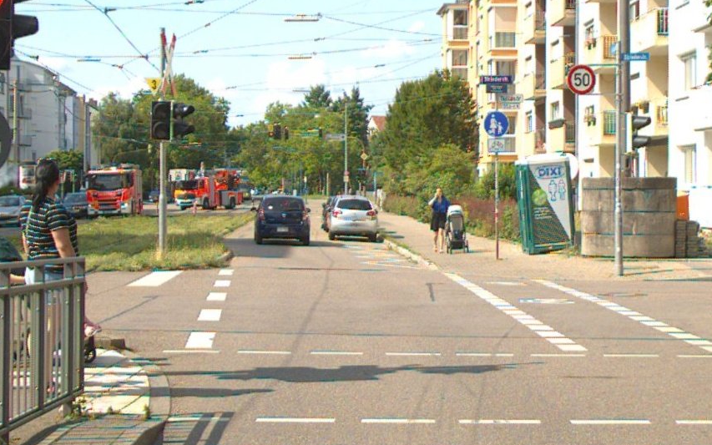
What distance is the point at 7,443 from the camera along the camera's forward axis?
7.25m

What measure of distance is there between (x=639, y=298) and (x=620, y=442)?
12.3 m

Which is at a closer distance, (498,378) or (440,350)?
(498,378)

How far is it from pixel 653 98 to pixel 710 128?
9248 mm

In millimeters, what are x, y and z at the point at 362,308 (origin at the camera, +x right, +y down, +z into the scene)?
(97, 1095, 17976)

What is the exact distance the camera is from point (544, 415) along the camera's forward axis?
9081 mm

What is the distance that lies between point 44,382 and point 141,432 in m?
0.62

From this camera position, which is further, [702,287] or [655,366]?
[702,287]

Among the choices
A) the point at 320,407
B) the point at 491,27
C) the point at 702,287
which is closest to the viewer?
the point at 320,407

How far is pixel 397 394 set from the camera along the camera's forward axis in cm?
999

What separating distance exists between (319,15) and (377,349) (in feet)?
138

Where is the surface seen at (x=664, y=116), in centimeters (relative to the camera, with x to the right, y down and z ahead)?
(1081, -354, 4663)

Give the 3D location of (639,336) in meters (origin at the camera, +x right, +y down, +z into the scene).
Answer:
(3.08, 1.17, 14.51)

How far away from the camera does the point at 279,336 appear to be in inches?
574

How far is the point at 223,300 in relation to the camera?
19102 millimetres

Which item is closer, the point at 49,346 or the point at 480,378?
the point at 49,346

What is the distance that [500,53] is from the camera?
2961 inches

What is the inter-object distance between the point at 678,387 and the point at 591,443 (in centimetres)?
270

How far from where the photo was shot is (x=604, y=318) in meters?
16.6

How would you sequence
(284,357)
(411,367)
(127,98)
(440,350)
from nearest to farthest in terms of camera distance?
(411,367)
(284,357)
(440,350)
(127,98)

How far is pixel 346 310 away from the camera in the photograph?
17.7m

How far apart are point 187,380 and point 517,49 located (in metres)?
66.0

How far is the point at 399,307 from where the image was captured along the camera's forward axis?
18453mm
